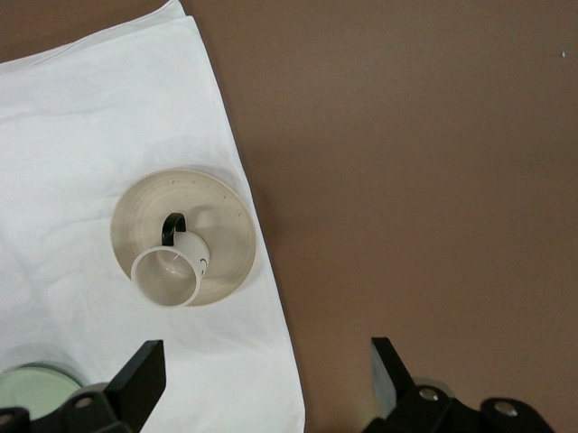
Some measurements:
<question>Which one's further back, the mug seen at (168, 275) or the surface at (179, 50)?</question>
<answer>The mug seen at (168, 275), it's more distant.</answer>
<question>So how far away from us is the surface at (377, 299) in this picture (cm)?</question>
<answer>59.1 cm or so.</answer>
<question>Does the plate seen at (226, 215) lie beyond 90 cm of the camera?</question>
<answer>no</answer>
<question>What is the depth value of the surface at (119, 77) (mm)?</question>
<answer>Depth: 489 mm.</answer>
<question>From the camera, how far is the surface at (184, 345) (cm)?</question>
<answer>61.5 cm.</answer>
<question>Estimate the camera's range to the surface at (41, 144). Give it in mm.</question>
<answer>Its depth is about 517 mm.</answer>
